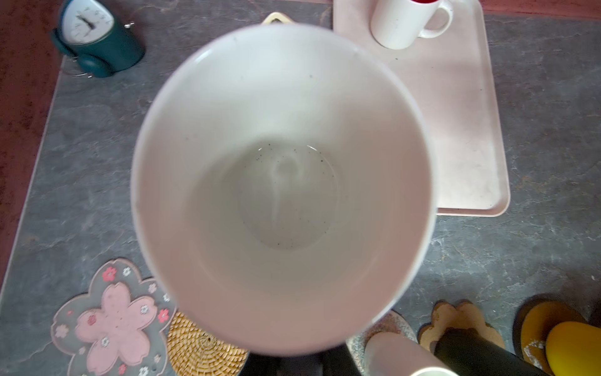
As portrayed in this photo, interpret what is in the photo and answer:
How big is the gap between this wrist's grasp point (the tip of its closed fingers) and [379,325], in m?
0.256

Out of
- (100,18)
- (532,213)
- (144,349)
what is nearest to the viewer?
(144,349)

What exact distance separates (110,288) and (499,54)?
718mm

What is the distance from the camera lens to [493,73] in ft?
1.229

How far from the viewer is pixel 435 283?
1.008 feet

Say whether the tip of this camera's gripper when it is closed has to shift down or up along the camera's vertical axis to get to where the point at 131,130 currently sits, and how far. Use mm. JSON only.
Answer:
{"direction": "up", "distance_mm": 132}

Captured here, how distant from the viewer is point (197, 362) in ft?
0.894

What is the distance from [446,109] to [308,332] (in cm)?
41.3

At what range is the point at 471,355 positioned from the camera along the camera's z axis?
9.58 inches

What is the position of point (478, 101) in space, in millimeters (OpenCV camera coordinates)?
(306, -135, 360)

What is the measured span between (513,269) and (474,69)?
1.025 ft

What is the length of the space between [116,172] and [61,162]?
8.3cm

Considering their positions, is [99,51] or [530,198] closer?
[99,51]

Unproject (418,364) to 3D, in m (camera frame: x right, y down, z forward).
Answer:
(0.111, 0.154, 0.196)

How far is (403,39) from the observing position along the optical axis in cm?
34.8

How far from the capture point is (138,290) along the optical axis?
0.943 feet

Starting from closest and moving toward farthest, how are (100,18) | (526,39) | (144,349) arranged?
1. (144,349)
2. (100,18)
3. (526,39)

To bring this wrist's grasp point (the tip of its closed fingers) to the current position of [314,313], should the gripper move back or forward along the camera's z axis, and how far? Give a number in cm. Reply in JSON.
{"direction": "back", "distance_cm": 2.1}

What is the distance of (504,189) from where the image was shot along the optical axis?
328mm

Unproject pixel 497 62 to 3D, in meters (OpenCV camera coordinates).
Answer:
(0.358, -0.207, 0.379)

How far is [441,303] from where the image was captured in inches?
11.83

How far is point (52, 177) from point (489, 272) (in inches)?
25.94

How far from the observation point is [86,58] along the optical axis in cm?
30.3

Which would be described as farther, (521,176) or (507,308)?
(521,176)

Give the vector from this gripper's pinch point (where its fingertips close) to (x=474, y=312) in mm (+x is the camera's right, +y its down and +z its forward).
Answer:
(247, 114, 202)

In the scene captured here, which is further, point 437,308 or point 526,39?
point 526,39

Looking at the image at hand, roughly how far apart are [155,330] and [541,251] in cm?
56.6
